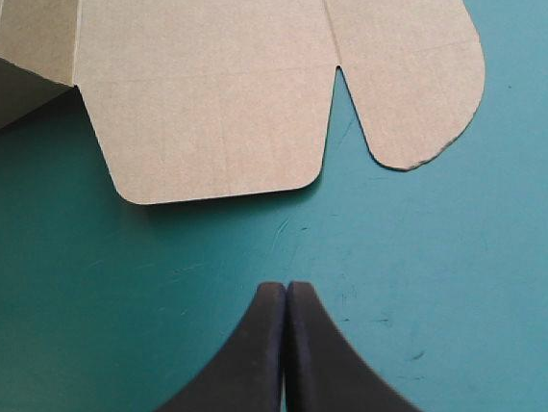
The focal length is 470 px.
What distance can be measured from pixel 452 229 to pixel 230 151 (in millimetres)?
142

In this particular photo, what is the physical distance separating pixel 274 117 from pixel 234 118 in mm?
27

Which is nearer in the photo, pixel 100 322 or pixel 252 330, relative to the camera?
pixel 252 330

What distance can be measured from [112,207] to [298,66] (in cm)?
16.2

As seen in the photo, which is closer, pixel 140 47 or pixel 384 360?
pixel 384 360

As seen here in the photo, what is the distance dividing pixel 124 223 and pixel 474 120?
9.22 inches

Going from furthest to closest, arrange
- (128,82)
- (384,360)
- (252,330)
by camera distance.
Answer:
(128,82) > (384,360) > (252,330)

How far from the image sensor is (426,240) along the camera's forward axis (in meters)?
0.27

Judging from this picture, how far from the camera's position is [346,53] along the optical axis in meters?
0.34

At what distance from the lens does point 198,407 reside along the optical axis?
6.9cm

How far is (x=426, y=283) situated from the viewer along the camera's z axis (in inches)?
10.31

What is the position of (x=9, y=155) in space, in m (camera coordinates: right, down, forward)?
(-0.190, -0.036, 0.345)

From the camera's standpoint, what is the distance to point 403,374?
0.24 meters

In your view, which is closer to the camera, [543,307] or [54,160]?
[543,307]

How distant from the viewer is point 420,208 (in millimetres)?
282

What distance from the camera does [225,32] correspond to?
0.36 meters

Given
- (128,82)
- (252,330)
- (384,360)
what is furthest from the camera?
(128,82)

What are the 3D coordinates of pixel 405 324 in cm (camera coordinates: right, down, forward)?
(7.0, 6.3, 25.4)

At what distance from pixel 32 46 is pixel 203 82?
0.15 m

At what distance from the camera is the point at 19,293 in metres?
0.29

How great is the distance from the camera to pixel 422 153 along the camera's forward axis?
0.975ft

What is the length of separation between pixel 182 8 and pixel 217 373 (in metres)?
0.36

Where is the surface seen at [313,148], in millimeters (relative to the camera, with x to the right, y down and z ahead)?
(26, -37, 305)
